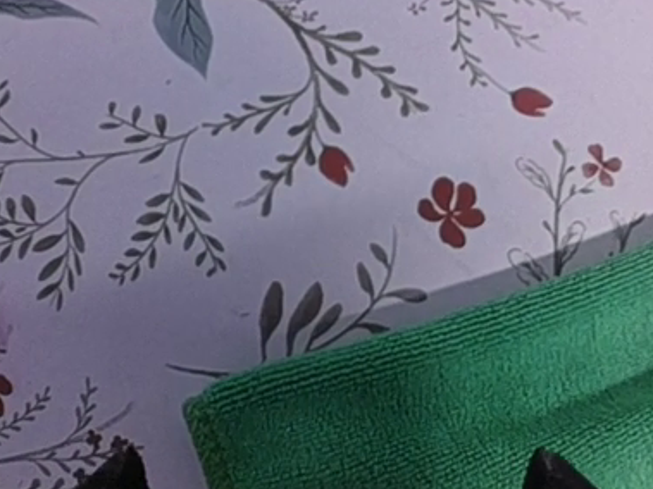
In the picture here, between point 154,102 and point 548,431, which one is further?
point 154,102

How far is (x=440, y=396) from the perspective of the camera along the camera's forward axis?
12.7cm

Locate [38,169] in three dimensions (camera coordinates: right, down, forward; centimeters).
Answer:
(-7.7, -1.9, 14.3)

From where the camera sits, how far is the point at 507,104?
0.150 meters

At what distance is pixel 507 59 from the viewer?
0.501ft

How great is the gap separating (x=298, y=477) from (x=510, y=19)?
5.28 inches

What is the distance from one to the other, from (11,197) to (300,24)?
9.2 cm

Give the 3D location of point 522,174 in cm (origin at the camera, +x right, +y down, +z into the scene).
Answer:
(5.1, -1.8, 14.6)

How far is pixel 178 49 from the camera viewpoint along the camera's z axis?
5.91 inches

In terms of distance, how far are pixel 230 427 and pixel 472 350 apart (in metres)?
0.056

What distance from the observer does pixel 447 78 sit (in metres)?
0.151

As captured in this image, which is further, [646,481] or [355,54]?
[355,54]

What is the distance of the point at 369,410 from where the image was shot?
125mm

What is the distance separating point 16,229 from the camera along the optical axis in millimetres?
139

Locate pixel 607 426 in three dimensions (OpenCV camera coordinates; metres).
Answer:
(0.064, 0.043, 0.120)

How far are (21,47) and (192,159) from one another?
2.60 inches

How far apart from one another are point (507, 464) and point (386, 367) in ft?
0.116

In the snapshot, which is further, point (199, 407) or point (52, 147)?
point (52, 147)

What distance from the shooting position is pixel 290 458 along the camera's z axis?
123 millimetres

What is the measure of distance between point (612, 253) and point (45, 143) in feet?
0.505

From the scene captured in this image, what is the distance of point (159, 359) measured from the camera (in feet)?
0.442
